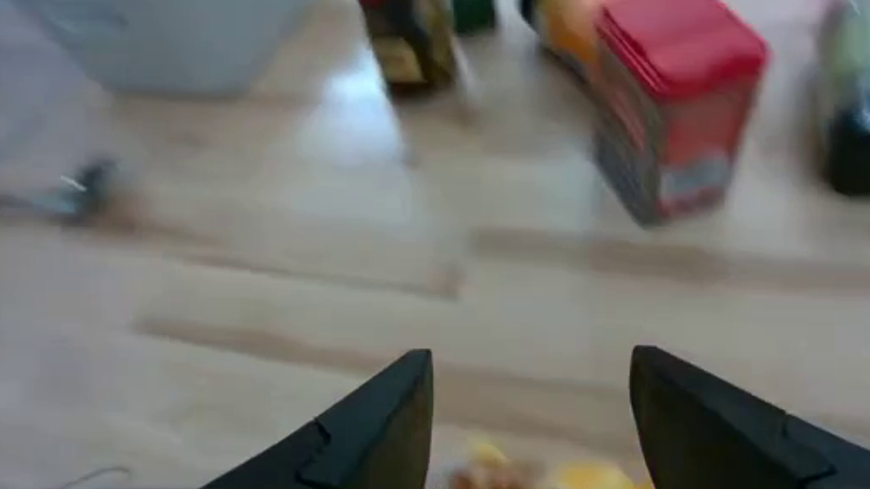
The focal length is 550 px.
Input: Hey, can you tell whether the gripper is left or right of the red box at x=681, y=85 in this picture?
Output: left
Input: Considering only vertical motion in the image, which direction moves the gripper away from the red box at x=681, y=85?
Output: down
